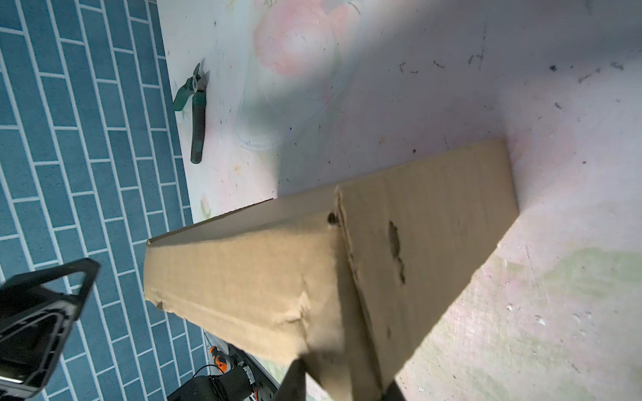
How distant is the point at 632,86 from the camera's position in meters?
0.133

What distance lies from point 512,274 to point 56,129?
2.652ft

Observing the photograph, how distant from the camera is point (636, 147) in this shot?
133 mm

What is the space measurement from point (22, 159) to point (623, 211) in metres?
0.861

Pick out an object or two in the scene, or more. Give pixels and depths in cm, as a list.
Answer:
- box [277,275]: 9.0 cm

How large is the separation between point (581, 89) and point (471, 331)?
0.172 m

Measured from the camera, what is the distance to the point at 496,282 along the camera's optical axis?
19.0cm

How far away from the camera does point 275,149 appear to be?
1.224 ft

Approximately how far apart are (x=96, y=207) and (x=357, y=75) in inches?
26.45

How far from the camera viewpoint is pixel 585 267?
0.153 m

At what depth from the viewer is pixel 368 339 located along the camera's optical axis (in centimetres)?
7.0

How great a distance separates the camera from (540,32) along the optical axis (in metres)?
0.157

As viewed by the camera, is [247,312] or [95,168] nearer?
[247,312]

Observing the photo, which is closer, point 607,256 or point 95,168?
point 607,256

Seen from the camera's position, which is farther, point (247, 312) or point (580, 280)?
point (580, 280)

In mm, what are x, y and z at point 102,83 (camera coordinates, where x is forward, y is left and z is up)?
(620, 477, 236)

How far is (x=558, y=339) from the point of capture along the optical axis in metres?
0.166

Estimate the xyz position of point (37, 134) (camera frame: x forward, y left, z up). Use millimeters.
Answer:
(564, 564, 121)
